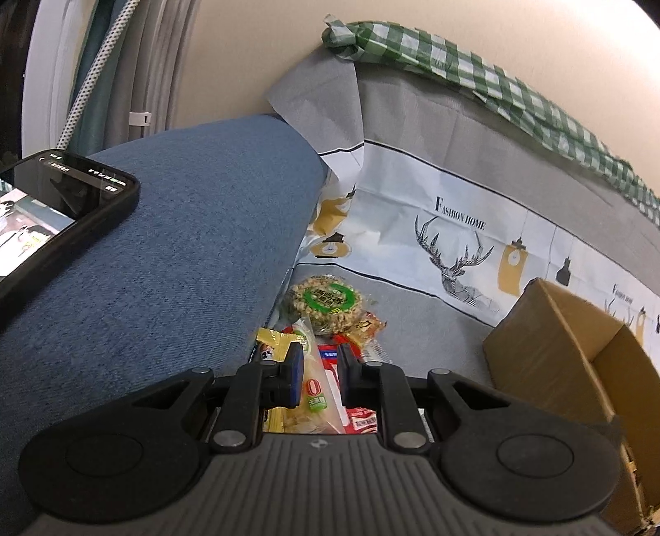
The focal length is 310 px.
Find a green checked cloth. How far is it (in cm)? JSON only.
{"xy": [416, 51], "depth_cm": 44.0}
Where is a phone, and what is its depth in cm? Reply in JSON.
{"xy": [74, 201], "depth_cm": 9.5}
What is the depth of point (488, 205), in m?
0.546
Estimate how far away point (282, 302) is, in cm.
34.0
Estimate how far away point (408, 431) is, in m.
0.062
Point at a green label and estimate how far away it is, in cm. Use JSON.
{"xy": [333, 298], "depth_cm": 33.9}
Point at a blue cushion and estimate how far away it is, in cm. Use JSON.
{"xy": [177, 291], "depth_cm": 11.9}
